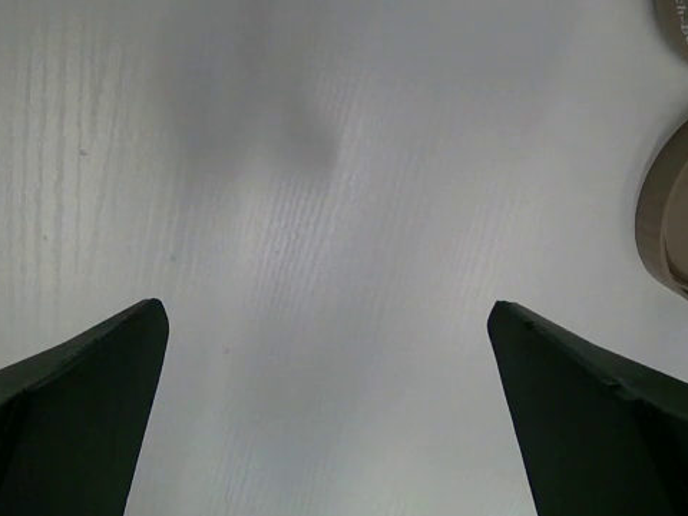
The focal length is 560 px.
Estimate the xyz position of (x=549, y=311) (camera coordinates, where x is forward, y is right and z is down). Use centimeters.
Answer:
(30.3, 11.1, 2.9)

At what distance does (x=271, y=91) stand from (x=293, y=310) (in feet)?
0.333

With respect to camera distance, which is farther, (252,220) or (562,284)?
(562,284)

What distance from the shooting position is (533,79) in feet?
0.826

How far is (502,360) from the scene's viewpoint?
0.144 meters

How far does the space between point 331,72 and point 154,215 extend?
9.6cm

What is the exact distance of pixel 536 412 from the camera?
0.393 feet

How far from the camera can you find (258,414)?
284mm

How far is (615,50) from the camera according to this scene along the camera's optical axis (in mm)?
256

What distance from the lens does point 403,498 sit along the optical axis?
1.079ft

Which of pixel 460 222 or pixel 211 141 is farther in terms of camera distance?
pixel 460 222

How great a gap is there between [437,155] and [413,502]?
20.6 centimetres

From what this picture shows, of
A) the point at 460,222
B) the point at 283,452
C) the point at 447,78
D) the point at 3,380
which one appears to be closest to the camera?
the point at 3,380

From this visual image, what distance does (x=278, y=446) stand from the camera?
0.294 metres

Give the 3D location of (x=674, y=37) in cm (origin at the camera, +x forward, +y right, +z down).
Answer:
(25.1, 15.1, -10.0)

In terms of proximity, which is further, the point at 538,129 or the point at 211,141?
the point at 538,129

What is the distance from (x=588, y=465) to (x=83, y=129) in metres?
0.206

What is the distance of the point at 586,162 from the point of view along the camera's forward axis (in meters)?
0.274

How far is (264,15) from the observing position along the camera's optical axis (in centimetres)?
21.6

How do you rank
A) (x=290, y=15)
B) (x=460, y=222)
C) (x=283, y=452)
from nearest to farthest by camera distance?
(x=290, y=15) → (x=460, y=222) → (x=283, y=452)

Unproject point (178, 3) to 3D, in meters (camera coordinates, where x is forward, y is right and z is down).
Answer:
(0.208, -0.063, -0.096)

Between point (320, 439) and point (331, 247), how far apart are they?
10.9 cm

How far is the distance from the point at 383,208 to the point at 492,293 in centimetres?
7.8
